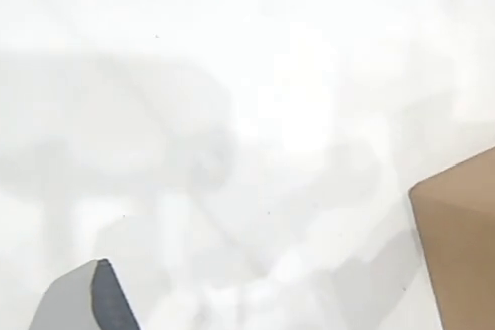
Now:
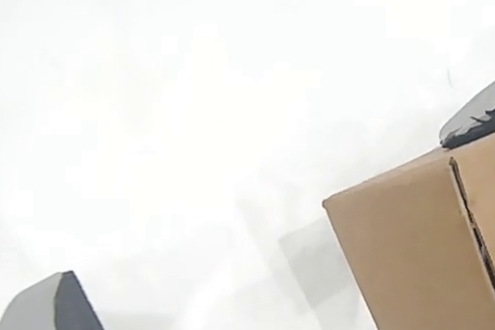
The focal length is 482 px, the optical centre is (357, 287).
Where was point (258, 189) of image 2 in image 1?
[451, 48]
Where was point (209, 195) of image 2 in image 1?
[383, 43]
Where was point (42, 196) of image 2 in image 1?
out of view
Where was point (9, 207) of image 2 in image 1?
[68, 1]
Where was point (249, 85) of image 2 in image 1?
out of view
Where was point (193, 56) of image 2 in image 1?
out of view
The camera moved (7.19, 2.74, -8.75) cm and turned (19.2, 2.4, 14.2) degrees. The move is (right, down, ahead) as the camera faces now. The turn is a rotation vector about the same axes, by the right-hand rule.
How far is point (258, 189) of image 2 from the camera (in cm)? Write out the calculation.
Match in image 1: (451, 48)
Lens distortion: small
Without the rotation = (451, 48) rotated by (-19.2, -2.4, -14.2) degrees = (386, 214)
Parallax in x = 386 - 258 = 128 px
Pixels from centre = 386 - 357 = 29 px
Depth = (focal length × move right - pixels from centre × move ahead) / parallax = (482 × 7.19 - 29 × (-8.75)) / 128 = (3465.58 - (-253.75)) / 128 = 3719.33 / 128 = 29.1 cm
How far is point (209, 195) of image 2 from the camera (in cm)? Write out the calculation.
Match in image 1: (383, 43)
Lens distortion: small
Without the rotation = (383, 43) rotated by (-19.2, -2.4, -14.2) degrees = (325, 224)
Parallax in x = 325 - 209 = 116 px
Pixels from centre = 325 - 357 = -32 px
Depth = (focal length × move right - pixels from centre × move ahead) / parallax = (482 × 7.19 - (-32) × (-8.75)) / 116 = (3465.58 - 280) / 116 = 3185.58 / 116 = 27.5 cm
